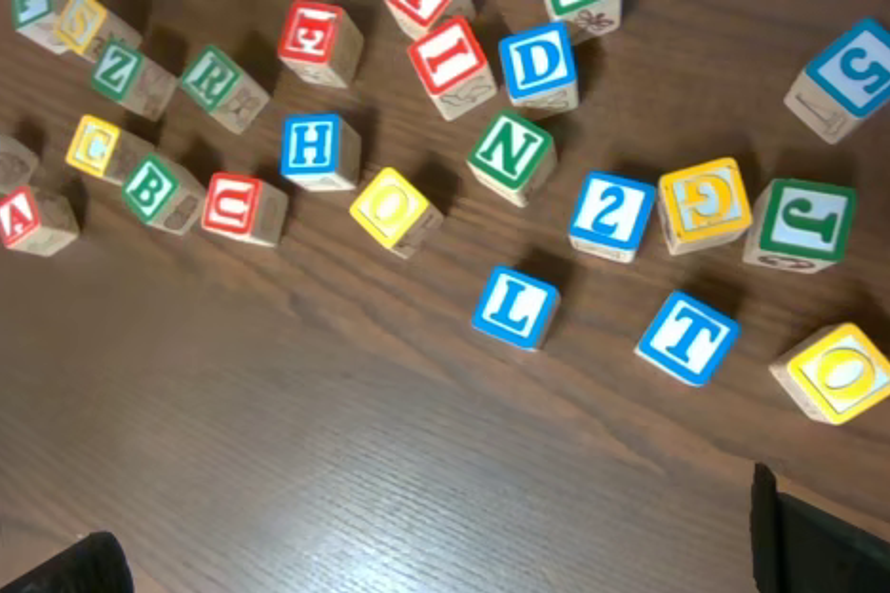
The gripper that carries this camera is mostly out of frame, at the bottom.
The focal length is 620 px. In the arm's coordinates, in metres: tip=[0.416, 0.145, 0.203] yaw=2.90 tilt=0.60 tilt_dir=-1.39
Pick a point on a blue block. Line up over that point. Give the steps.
Blue block: pixel (689, 339)
Where the gripper would land: (541, 458)
Error right in the image ≈ 0.064 m
Error up in the image ≈ 0.052 m
Image right, in the arm's axes = (cos(yaw), sin(yaw)) = (cos(2.90), sin(2.90)) = (-0.971, 0.239)
Image up, in the arm's axes = (-sin(yaw), cos(yaw)) = (-0.239, -0.971)
Move = error right * image right + error up * image up = 0.064 * (-0.971, 0.239) + 0.052 * (-0.239, -0.971) = (-0.075, -0.035) m
Goal = tip + move = (0.416, 0.145) + (-0.075, -0.035) = (0.341, 0.110) m
Length of the move = sqrt((-0.075)^2 + (-0.035)^2) = 0.083 m
Already lined up (within 0.02 m)? 0.083 >= 0.02, so no
